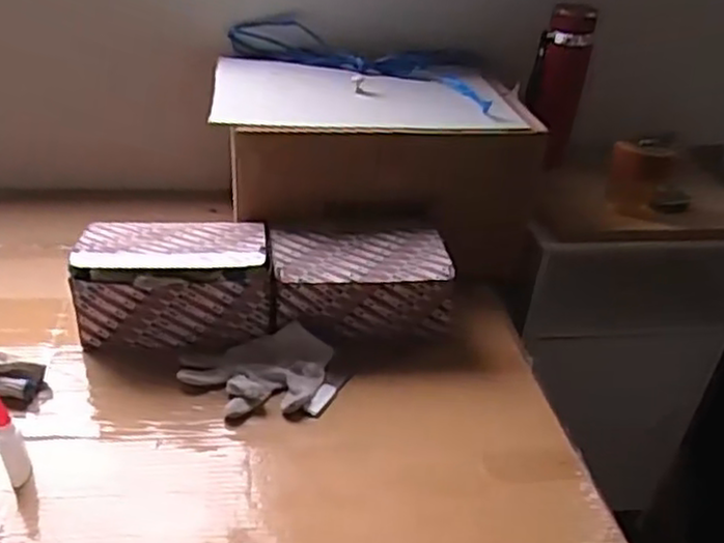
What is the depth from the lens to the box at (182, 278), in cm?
96.8
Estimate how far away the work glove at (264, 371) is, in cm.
90.7
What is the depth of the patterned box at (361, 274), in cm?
101.2
